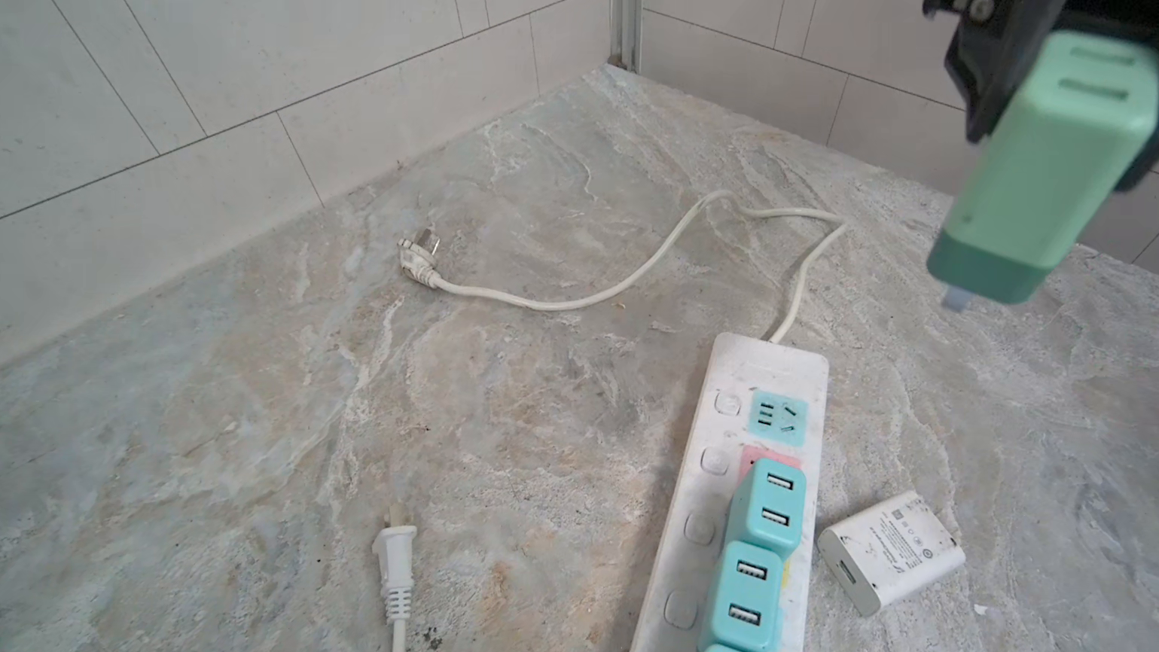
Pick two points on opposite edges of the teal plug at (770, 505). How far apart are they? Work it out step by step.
Actual span ≈ 4.0 cm
Opposite edges: (758, 545), (784, 465)
Apparent span = √((784 - 758)² + (545 - 465)²) = 84 px
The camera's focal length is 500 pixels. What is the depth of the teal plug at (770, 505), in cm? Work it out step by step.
Distance from the camera = focal length · actual span / apparent span = 500 · 4.0 / 84 = 23.8 cm
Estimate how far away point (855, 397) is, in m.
0.359
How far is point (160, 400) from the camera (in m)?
0.341
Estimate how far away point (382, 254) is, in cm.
43.4
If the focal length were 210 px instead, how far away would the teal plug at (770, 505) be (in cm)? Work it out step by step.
Distance from the camera = focal length · actual span / apparent span = 210 · 4.0 / 84 = 10.0 cm
